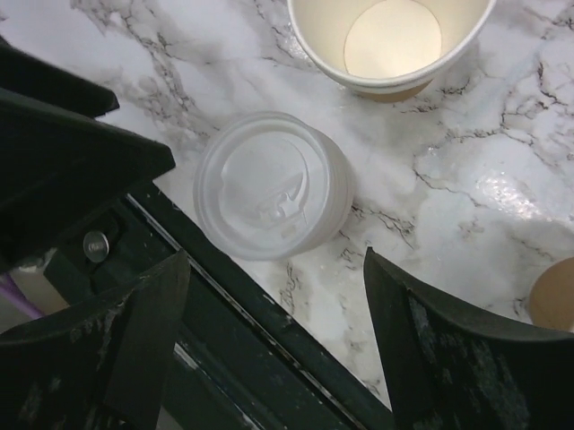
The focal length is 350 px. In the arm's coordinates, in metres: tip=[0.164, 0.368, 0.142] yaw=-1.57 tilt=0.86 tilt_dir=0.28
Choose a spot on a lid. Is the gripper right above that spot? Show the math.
Lid: at (273, 184)
Spot straight below the gripper: (316, 241)
Gap right in the image ≈ -0.028 m
Gap up in the image ≈ 0.037 m
Image right, in the arm's axes = (cos(yaw), sin(yaw)) = (cos(-1.57), sin(-1.57)) = (0.001, -1.000)
Image up, in the arm's axes = (-sin(yaw), cos(yaw)) = (1.000, 0.001)
Move = gap right * image right + gap up * image up = -0.028 * (0.001, -1.000) + 0.037 * (1.000, 0.001) = (0.037, 0.028) m
New position = tip + move = (0.164, 0.368) + (0.037, 0.028) = (0.201, 0.396) m
Distance to move = sqrt(0.037^2 + 0.028^2) = 0.046 m
Lined up (within 0.02 m)? 0.046 >= 0.02, so no
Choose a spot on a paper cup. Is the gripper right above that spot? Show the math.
Paper cup: at (395, 40)
Spot straight below the gripper: (316, 241)
Gap right in the image ≈ 0.046 m
Gap up in the image ≈ 0.134 m
Image right, in the arm's axes = (cos(yaw), sin(yaw)) = (cos(-1.57), sin(-1.57)) = (0.001, -1.000)
Image up, in the arm's axes = (-sin(yaw), cos(yaw)) = (1.000, 0.001)
Move = gap right * image right + gap up * image up = 0.046 * (0.001, -1.000) + 0.134 * (1.000, 0.001) = (0.134, -0.046) m
New position = tip + move = (0.164, 0.368) + (0.134, -0.046) = (0.298, 0.322) m
Distance to move = sqrt(0.134^2 + (-0.046)^2) = 0.142 m
Lined up (within 0.02 m)? 0.142 >= 0.02, so no
